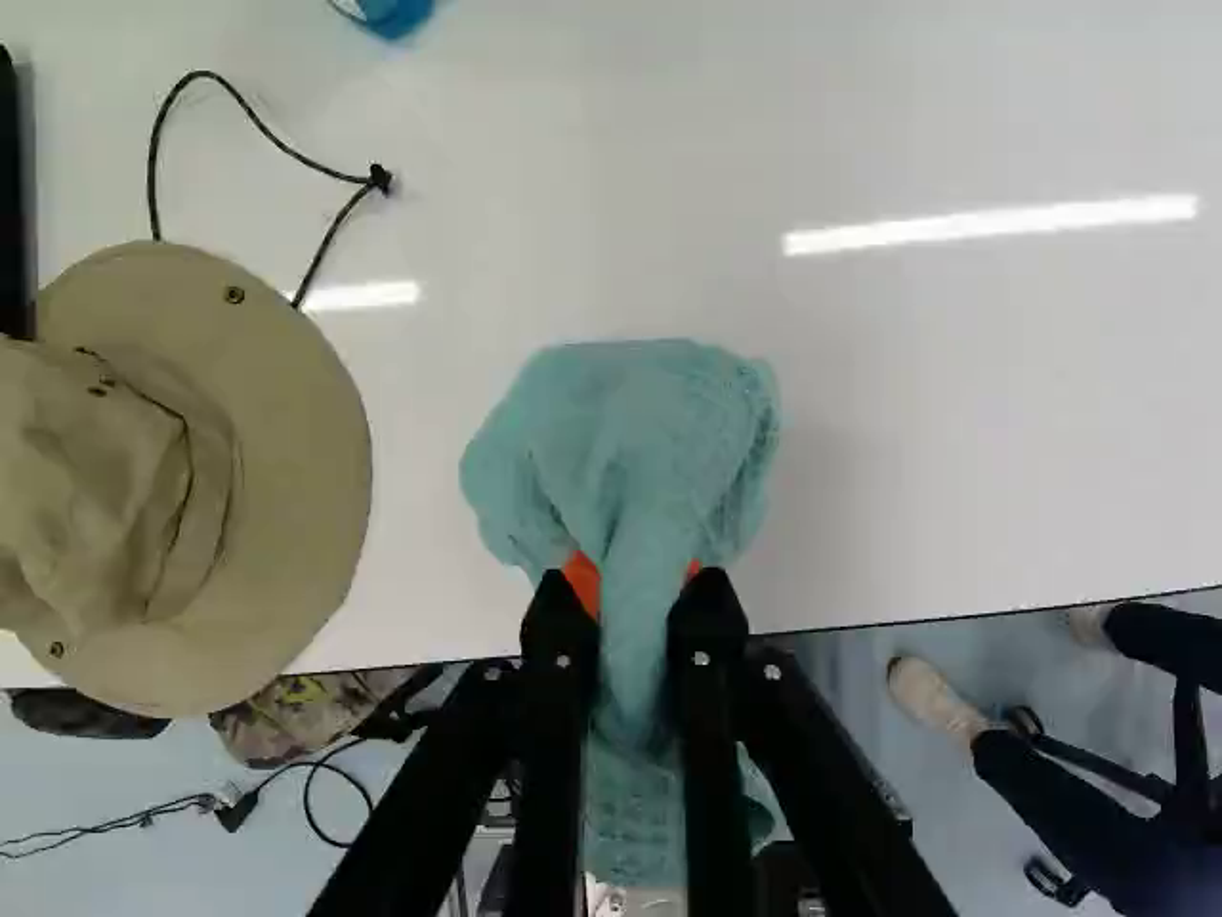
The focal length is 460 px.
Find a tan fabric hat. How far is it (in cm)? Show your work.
Position in the image: (289, 440)
Endpoints: (186, 247), (186, 715)
Span in the image = 715 - 247 = 468 px
Actual span: about 31.5 cm
Distance = focal length * actual span / span in the image = 460 * 31.5 / 468 = 31.0 cm
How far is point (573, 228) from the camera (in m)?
0.295
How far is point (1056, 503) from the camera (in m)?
0.279
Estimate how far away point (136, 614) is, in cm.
27.0
